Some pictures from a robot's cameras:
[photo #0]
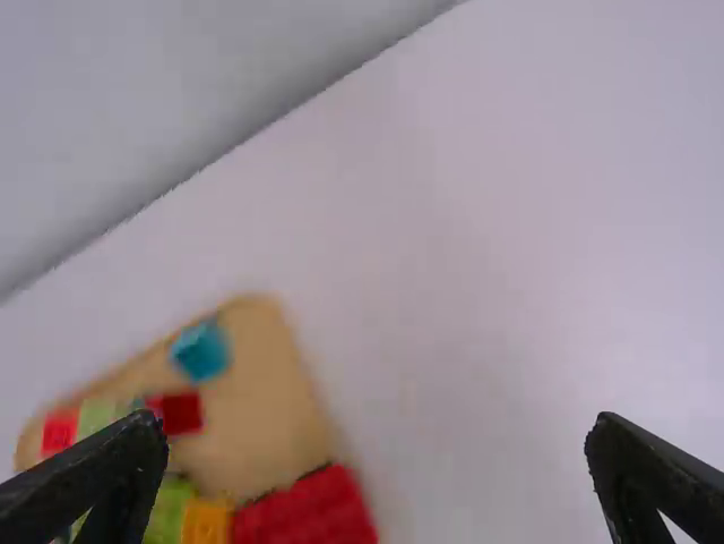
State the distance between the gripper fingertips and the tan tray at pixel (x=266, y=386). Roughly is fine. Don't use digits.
Ten inches.
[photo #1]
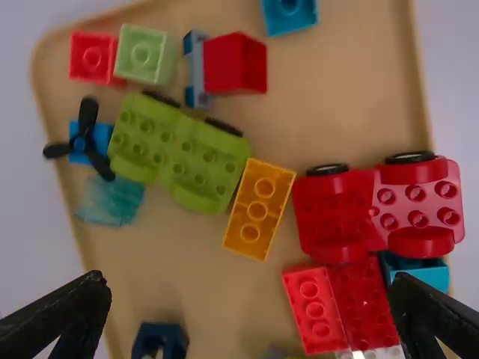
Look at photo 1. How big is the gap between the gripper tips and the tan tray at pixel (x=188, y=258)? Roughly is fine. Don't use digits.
Six inches.
